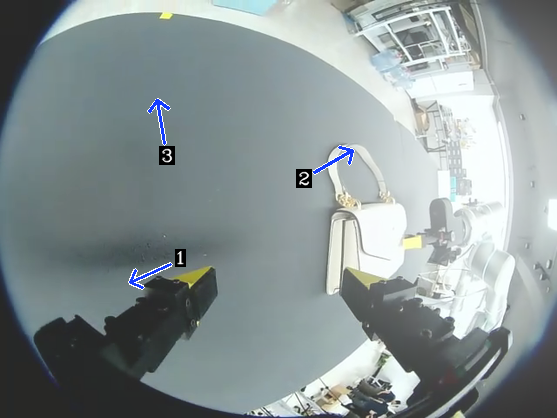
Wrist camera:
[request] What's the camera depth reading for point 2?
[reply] Approx. 28.9 centimeters.
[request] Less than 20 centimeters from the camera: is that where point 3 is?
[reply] Yes.
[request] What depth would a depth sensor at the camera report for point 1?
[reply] Approx. 12.2 centimeters.
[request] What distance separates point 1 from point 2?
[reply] Approx. 35.8 centimeters.
